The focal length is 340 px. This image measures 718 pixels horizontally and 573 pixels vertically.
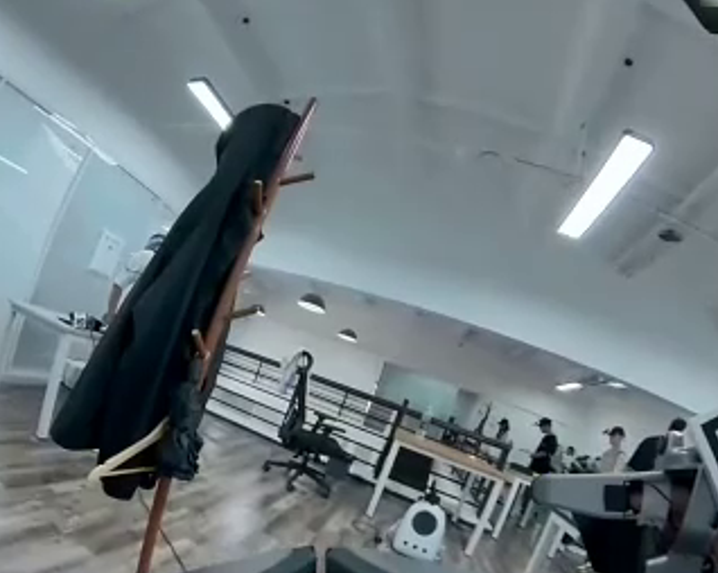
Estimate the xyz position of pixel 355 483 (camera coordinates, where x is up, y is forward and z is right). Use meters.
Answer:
(-2.152, 3.318, 0.002)

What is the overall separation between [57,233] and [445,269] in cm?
420.0

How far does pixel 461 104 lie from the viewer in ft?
10.91

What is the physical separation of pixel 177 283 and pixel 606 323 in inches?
170.79

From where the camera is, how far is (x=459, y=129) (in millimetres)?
3582

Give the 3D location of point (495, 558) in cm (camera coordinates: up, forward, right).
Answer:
(-223.1, 223.8, 127.5)

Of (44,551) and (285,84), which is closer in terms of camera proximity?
(44,551)

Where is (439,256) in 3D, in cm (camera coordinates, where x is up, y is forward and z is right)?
(37.9, 419.5, 95.3)

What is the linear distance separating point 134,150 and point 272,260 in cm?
219.0

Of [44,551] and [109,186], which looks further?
[109,186]

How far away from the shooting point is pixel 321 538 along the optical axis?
5.875 ft

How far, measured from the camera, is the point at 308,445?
9.060 ft

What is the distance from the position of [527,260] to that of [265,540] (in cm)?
391.9

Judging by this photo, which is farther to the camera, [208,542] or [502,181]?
[502,181]

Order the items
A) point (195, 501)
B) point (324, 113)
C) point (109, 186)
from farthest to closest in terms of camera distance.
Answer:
point (324, 113), point (109, 186), point (195, 501)

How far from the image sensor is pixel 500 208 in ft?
13.60

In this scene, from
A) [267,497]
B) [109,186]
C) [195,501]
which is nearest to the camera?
[195,501]

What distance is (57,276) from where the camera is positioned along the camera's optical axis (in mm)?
2778

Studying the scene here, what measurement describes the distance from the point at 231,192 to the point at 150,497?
176.1 cm

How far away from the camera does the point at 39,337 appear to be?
2562 mm

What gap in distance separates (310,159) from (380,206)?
1117 millimetres

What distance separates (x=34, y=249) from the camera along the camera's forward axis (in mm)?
2524

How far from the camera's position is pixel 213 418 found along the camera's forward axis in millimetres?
3986
